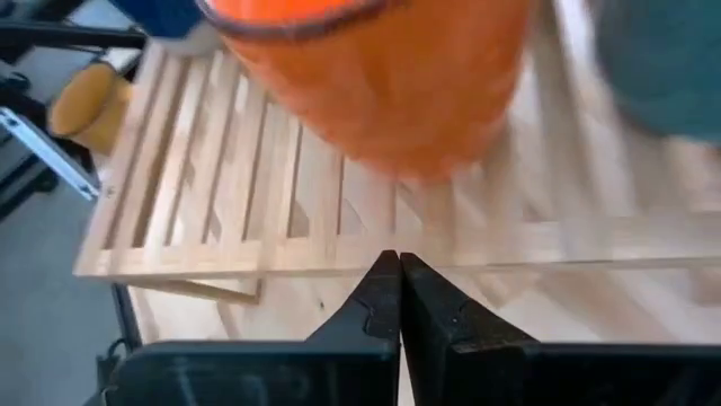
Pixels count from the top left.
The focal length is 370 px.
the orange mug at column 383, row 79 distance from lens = 87 millimetres
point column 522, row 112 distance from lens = 163 millimetres
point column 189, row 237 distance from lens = 207 millimetres
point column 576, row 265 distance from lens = 136 millimetres
